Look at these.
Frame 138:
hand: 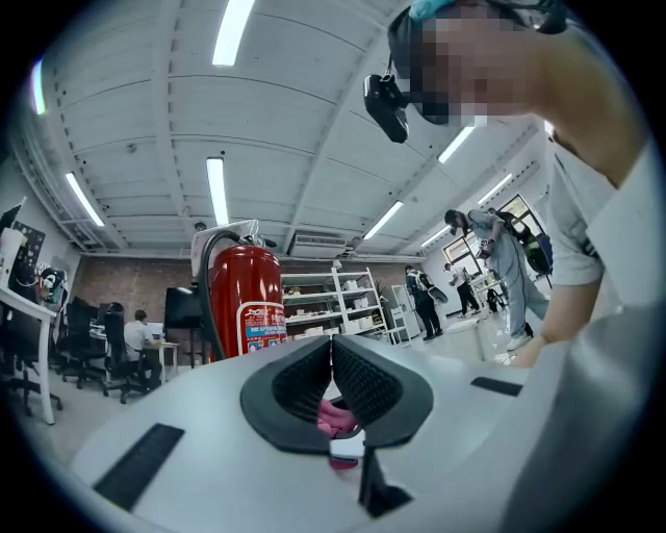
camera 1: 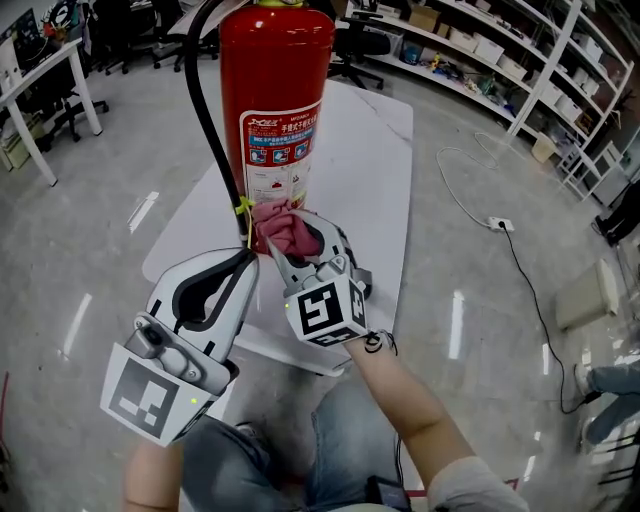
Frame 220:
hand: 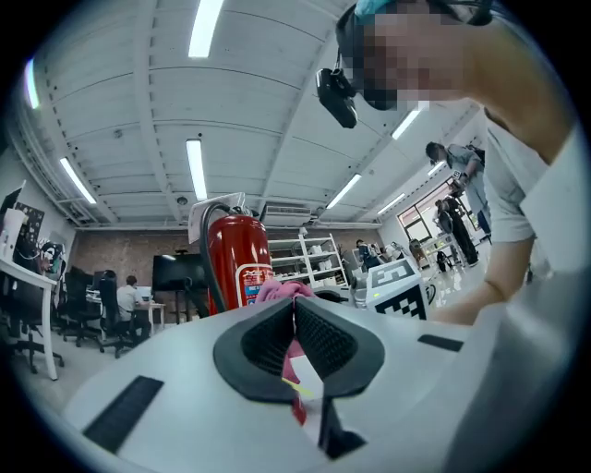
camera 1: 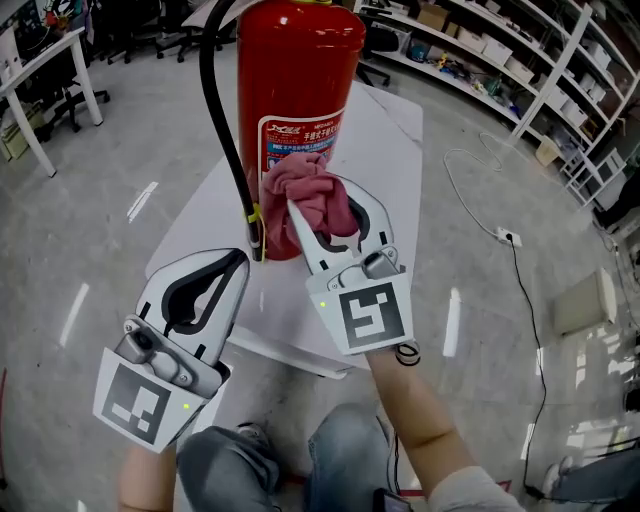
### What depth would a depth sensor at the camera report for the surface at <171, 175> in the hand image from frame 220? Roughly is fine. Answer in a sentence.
It's roughly 7 ft from the lens.

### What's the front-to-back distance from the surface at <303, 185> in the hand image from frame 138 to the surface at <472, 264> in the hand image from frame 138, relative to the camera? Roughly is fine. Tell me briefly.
Around 8 ft, I think.

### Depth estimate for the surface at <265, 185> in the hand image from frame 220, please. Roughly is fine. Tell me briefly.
10 ft or so.

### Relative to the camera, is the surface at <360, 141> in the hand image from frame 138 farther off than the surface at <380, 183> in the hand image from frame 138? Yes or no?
No.

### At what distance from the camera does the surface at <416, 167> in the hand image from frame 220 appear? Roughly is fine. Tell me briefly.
Roughly 11 ft.

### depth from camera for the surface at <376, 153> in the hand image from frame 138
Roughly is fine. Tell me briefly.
Maybe 7 ft.

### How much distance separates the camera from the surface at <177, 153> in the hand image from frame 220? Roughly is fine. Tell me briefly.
Looks like 6 ft.

